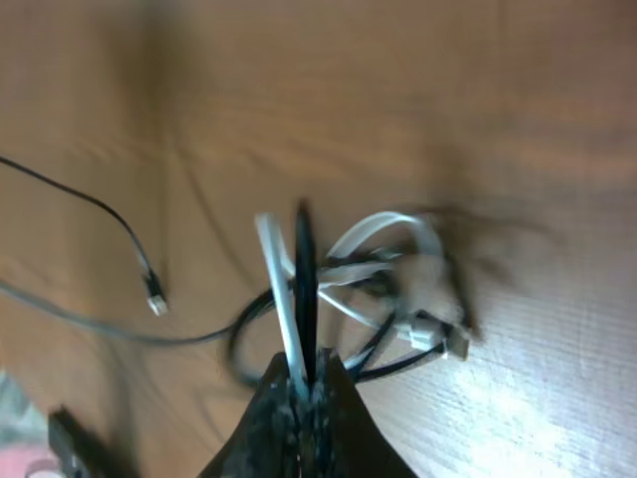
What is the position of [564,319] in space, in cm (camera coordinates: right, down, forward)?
(11.8, 3.8, 21.2)

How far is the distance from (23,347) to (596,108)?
35.49 inches

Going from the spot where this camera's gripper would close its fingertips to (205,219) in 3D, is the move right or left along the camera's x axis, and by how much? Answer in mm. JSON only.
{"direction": "left", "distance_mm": 97}

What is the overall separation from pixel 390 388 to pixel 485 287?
0.09 m

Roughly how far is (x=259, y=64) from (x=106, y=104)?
262mm

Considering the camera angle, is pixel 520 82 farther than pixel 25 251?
No

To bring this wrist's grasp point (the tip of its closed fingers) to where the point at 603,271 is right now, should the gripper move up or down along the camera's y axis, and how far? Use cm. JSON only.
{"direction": "up", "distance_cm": 2.0}

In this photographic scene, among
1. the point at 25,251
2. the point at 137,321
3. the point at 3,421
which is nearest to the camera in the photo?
the point at 137,321

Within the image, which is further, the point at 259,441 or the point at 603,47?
the point at 603,47

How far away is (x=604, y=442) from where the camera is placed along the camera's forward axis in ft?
0.67

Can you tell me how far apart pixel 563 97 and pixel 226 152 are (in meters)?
0.25

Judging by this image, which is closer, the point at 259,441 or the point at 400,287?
the point at 259,441

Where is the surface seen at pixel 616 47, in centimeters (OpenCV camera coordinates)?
(12.9, -8.4, 19.2)

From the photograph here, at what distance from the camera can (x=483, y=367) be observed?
237mm

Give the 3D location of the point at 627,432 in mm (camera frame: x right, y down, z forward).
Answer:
(138, 86, 199)

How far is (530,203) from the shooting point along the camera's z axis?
0.715 ft

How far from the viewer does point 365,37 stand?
270 mm

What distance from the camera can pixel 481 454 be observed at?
0.24 m

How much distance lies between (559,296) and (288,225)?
0.18 metres

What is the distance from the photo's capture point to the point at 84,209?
547 millimetres

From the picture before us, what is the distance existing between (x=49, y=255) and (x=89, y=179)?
0.620 feet

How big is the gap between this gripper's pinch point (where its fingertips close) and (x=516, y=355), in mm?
171

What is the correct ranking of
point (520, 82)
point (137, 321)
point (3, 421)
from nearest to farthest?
point (520, 82) < point (137, 321) < point (3, 421)

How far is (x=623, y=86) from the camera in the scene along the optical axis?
0.630ft

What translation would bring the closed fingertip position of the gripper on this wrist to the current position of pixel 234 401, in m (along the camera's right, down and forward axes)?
(-0.069, 0.108, 0.280)

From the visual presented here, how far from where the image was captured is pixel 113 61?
1.565ft

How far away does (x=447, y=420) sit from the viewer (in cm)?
25.1
